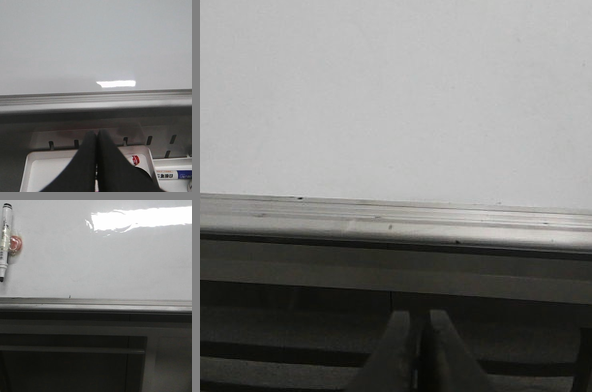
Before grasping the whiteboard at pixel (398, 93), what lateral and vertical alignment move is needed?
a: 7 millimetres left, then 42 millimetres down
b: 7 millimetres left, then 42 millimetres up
b
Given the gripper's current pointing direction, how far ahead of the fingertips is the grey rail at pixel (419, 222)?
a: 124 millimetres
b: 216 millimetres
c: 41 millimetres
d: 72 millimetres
a
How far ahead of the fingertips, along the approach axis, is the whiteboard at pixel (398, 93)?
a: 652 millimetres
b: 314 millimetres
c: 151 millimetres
c
